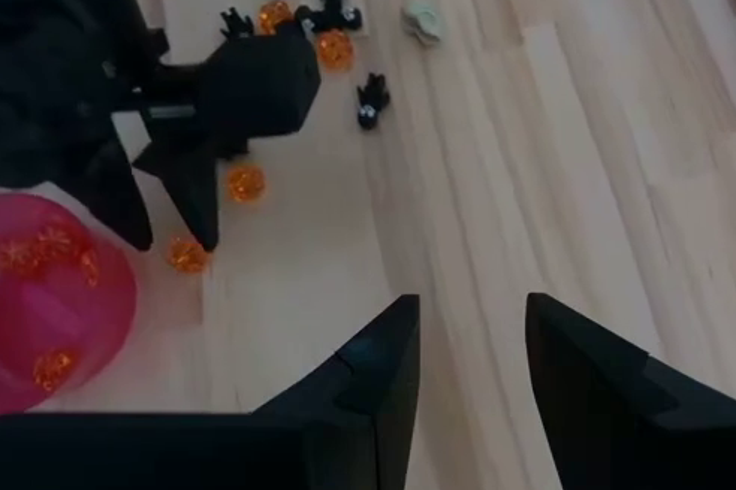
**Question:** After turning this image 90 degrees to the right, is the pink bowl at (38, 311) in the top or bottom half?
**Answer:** top

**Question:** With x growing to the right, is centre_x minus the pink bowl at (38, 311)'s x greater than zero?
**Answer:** yes

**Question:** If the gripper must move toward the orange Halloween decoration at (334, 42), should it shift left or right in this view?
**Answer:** left

